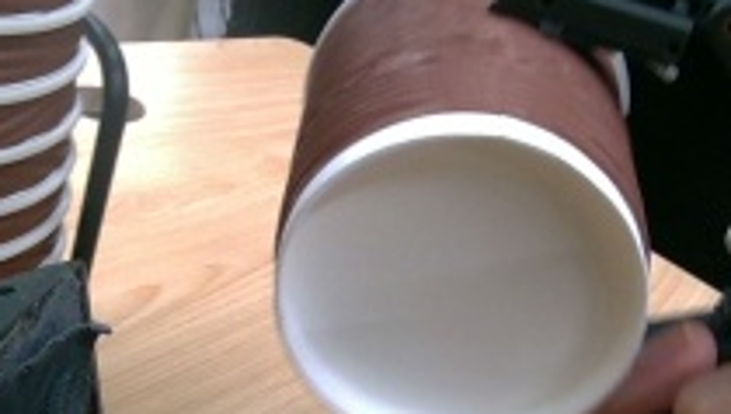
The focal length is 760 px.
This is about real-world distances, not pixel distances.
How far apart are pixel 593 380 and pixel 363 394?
1.67 inches

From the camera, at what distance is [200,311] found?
319 mm

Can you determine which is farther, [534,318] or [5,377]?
[534,318]

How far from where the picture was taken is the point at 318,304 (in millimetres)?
129

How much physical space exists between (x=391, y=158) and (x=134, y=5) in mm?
2088

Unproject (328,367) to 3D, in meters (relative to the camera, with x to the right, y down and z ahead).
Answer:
(-0.007, 0.029, 0.133)

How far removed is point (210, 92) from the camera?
1.744ft

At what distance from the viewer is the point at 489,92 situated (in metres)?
0.13

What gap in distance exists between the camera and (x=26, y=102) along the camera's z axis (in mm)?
171

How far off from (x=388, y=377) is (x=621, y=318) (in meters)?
0.04

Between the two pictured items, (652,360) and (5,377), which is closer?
(5,377)

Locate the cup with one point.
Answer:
(464, 196)

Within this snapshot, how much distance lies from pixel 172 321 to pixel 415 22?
19.7cm

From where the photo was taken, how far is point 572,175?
0.12 meters

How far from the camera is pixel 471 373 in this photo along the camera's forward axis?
137 mm

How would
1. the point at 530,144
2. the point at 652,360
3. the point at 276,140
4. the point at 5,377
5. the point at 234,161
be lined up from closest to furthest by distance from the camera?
the point at 5,377 → the point at 530,144 → the point at 652,360 → the point at 234,161 → the point at 276,140

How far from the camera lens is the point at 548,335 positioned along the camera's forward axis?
135mm

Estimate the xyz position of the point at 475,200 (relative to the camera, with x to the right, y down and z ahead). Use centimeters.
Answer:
(1.8, -0.1, 12.4)
